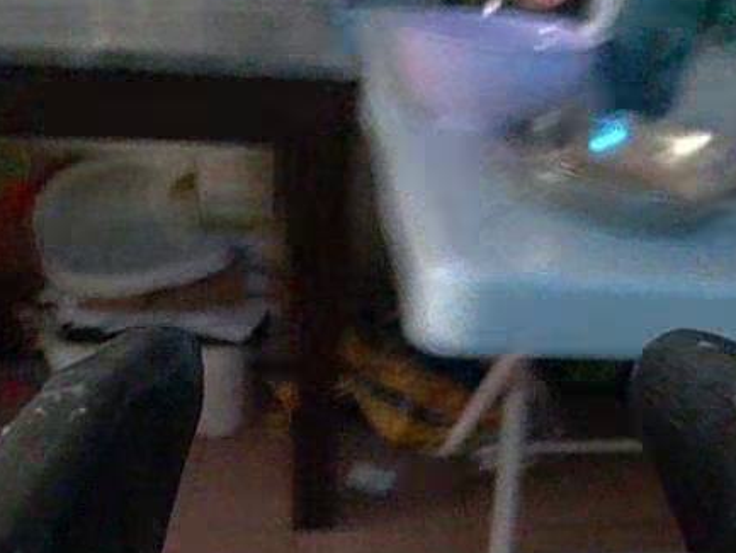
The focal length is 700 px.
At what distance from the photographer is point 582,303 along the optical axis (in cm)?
30.7

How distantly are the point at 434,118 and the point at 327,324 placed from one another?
0.40m

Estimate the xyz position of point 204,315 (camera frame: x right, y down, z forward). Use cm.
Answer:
(-24.2, 5.9, 103.9)

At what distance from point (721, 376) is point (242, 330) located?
3.265 feet

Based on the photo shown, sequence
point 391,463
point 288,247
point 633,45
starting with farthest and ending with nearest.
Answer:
point 391,463 > point 288,247 > point 633,45

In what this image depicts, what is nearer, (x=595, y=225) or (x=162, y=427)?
(x=162, y=427)

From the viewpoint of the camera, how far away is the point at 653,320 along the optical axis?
313mm

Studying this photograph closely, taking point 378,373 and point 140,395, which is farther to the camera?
point 378,373

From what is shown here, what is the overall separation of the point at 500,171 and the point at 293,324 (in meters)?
0.47

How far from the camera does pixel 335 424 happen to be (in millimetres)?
911

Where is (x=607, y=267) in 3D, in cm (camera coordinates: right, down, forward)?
(11.1, -0.4, 32.3)

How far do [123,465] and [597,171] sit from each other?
38.8cm

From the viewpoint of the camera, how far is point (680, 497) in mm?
84

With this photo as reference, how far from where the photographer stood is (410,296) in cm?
33.2

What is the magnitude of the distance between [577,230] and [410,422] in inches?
27.70

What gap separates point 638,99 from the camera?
482mm

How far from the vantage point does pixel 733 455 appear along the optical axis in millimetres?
72

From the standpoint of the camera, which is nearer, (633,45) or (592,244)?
(592,244)

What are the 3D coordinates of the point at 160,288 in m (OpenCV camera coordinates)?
(-0.318, 0.019, 1.078)

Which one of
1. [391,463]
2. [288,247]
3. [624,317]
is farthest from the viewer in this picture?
[391,463]

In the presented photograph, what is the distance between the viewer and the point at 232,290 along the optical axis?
1097 millimetres

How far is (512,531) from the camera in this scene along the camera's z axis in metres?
0.82

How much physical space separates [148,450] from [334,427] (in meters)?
0.85
